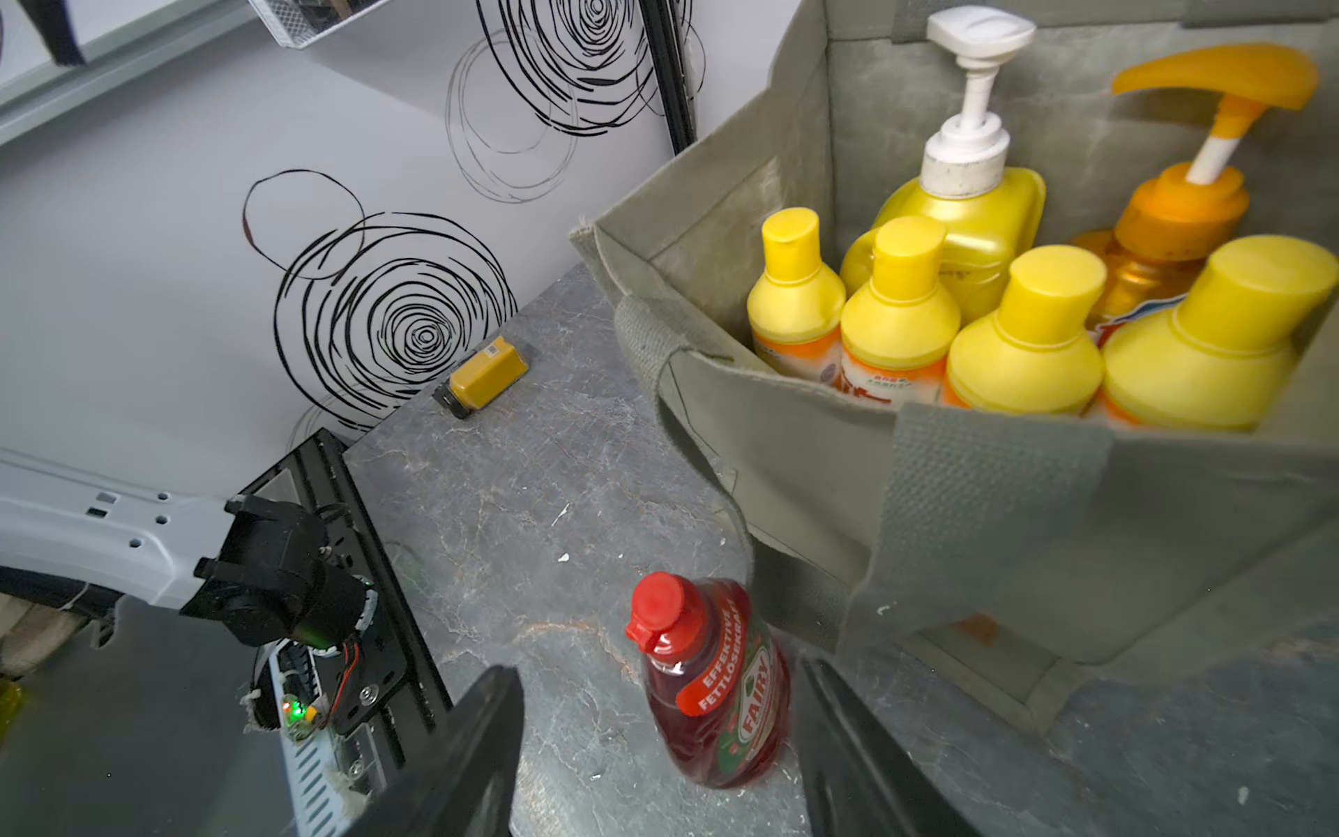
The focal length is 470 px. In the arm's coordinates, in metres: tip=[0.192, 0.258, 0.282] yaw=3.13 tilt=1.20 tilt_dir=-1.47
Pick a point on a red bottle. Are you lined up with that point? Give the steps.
Red bottle: at (718, 678)
Spot straight below the gripper: (776, 802)
Offset right in the picture ≈ -0.004 m
Offset up in the picture ≈ 0.028 m
Picture right, in the arm's axes = (cos(yaw), sin(yaw)) = (cos(3.13), sin(3.13)) = (-1.000, 0.012)
Picture up, in the arm's axes = (-sin(yaw), cos(yaw)) = (-0.012, -1.000)
Move = offset right × picture right + offset up × picture up = -0.004 × (-1.000, 0.012) + 0.028 × (-0.012, -1.000) = (0.004, -0.028) m
Goal = tip + move = (0.192, 0.258) + (0.004, -0.028) = (0.196, 0.230) m
Length of the move = √(0.004² + (-0.028)²) = 0.028 m
Lined up (within 0.02 m)? 0.028 ≥ 0.02, so no
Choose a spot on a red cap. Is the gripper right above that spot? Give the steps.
Red cap: at (667, 600)
Spot straight below the gripper: (776, 802)
Offset right in the picture ≈ -0.015 m
Offset up in the picture ≈ 0.043 m
Picture right, in the arm's axes = (cos(yaw), sin(yaw)) = (cos(3.13), sin(3.13)) = (-1.000, 0.012)
Picture up, in the arm's axes = (-sin(yaw), cos(yaw)) = (-0.012, -1.000)
Move = offset right × picture right + offset up × picture up = -0.015 × (-1.000, 0.012) + 0.043 × (-0.012, -1.000) = (0.014, -0.043) m
Goal = tip + move = (0.192, 0.258) + (0.014, -0.043) = (0.206, 0.215) m
Length of the move = √(0.014² + (-0.043)²) = 0.045 m
Lined up (within 0.02 m)? 0.045 ≥ 0.02, so no
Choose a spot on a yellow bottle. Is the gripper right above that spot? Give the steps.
Yellow bottle: at (1201, 364)
Spot straight below the gripper: (776, 802)
Offset right in the picture ≈ 0.182 m
Offset up in the picture ≈ 0.099 m
Picture right, in the arm's axes = (cos(yaw), sin(yaw)) = (cos(3.13), sin(3.13)) = (-1.000, 0.012)
Picture up, in the arm's axes = (-sin(yaw), cos(yaw)) = (-0.012, -1.000)
Move = offset right × picture right + offset up × picture up = 0.182 × (-1.000, 0.012) + 0.099 × (-0.012, -1.000) = (-0.183, -0.097) m
Goal = tip + move = (0.192, 0.258) + (-0.183, -0.097) = (0.009, 0.161) m
Length of the move = √((-0.183)² + (-0.097)²) = 0.207 m
Lined up (within 0.02 m)? 0.207 ≥ 0.02, so no
